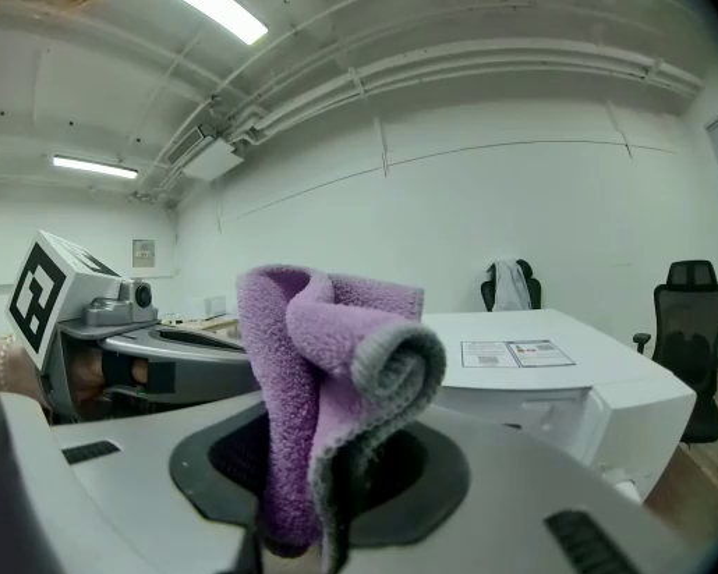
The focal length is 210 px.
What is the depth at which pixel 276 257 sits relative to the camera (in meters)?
2.36

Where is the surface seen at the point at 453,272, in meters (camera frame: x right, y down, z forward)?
(0.785, -0.120, 1.708)

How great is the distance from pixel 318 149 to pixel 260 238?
1298 mm

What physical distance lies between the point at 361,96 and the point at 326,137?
25.30 inches

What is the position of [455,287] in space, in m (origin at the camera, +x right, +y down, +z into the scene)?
(0.797, 0.005, 1.710)

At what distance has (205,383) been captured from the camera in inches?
3.70

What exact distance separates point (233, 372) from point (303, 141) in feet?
9.21

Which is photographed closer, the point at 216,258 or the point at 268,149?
the point at 268,149

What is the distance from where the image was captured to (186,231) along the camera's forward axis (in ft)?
10.61

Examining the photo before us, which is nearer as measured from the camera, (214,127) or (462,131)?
(462,131)

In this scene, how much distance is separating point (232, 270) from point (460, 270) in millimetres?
2816

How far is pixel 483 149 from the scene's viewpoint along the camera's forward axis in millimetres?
1561

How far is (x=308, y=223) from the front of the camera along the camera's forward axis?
2193mm

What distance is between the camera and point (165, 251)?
3230mm

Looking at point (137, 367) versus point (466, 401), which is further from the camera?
point (466, 401)

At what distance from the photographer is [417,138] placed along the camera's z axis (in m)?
1.75

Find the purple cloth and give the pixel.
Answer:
(318, 379)

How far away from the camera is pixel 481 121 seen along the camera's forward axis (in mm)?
1530
